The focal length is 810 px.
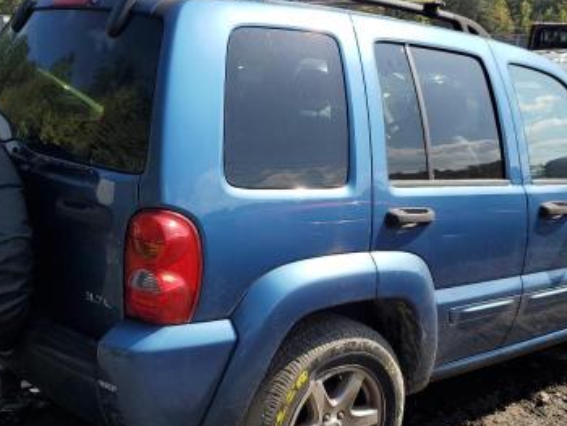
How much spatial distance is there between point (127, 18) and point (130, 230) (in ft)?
2.45

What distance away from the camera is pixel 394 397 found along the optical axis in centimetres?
315

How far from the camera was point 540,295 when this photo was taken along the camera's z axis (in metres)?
3.80

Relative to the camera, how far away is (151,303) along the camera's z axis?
2545mm

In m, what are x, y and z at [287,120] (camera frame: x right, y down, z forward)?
(0.02, -0.32, 2.84)

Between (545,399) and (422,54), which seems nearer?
(422,54)

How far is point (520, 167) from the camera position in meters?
3.68

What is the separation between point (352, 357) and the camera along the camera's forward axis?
2.97m

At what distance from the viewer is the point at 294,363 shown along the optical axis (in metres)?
2.79

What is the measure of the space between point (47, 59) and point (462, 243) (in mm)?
1791

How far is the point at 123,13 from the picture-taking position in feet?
9.17

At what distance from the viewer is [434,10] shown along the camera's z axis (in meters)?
3.78

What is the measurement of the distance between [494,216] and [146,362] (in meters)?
1.72

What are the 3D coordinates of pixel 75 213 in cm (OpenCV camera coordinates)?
(-71, 0, 279)

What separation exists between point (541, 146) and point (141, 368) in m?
2.30

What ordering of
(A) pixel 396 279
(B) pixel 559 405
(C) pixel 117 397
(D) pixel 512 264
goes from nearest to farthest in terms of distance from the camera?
(C) pixel 117 397, (A) pixel 396 279, (D) pixel 512 264, (B) pixel 559 405

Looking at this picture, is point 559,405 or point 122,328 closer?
point 122,328

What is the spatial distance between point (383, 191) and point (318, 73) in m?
0.50

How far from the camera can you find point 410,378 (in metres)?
3.30

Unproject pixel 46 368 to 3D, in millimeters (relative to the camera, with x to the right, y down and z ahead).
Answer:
(-836, 549, 2872)

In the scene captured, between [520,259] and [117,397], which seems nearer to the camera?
[117,397]

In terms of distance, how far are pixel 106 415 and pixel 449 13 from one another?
2393mm

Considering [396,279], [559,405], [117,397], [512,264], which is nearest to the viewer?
[117,397]
